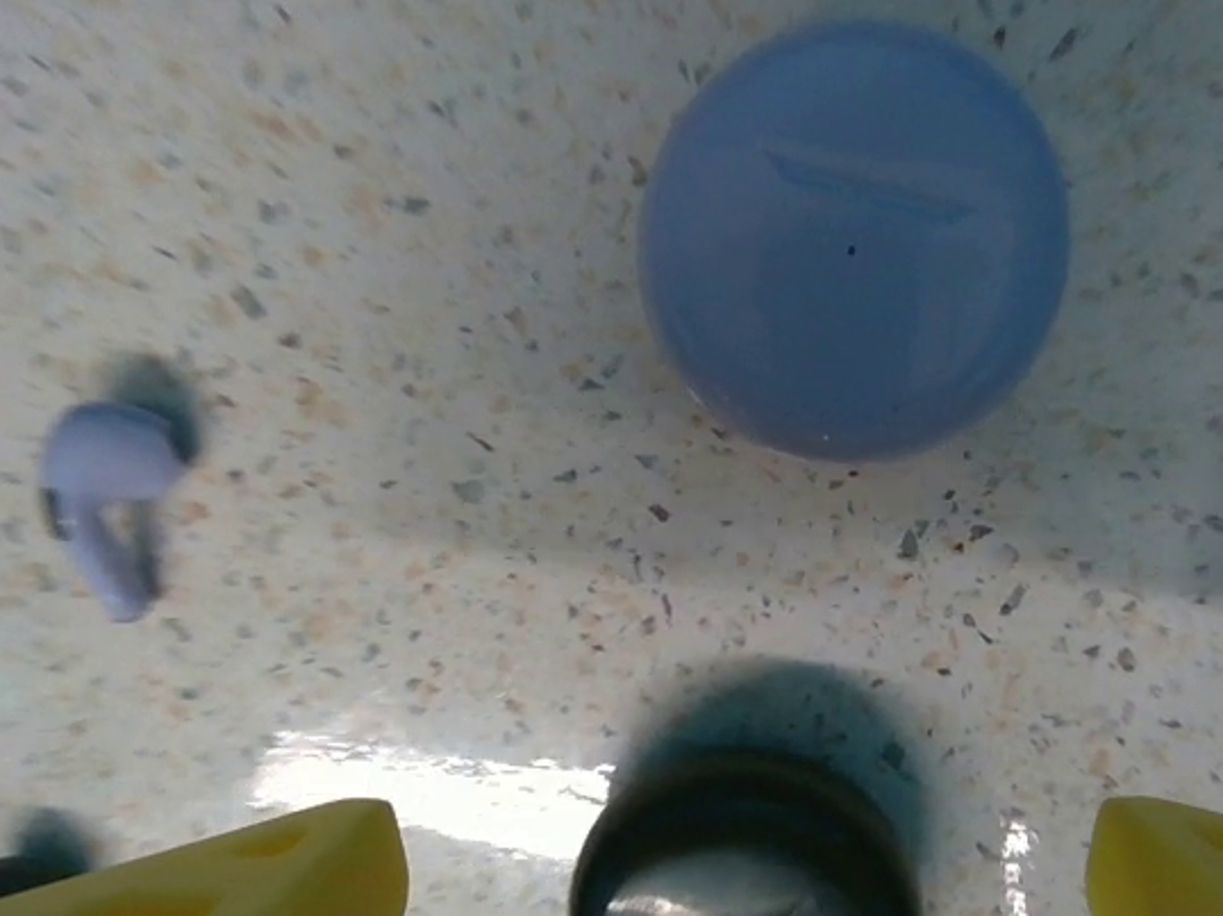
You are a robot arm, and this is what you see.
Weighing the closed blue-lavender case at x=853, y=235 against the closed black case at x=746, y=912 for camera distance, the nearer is the closed blue-lavender case.
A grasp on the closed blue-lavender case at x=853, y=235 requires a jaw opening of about 4.8 cm.
